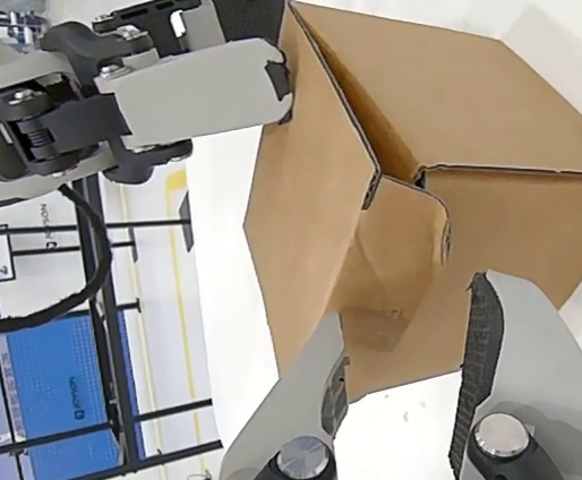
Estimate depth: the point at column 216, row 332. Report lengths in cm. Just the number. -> 56.1
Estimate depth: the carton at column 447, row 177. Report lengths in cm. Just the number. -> 11.6
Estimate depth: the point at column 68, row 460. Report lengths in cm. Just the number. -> 264.7
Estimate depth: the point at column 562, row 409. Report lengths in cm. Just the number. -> 8.1
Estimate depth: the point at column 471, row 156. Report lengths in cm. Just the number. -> 12.2
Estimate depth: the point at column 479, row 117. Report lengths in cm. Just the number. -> 13.8
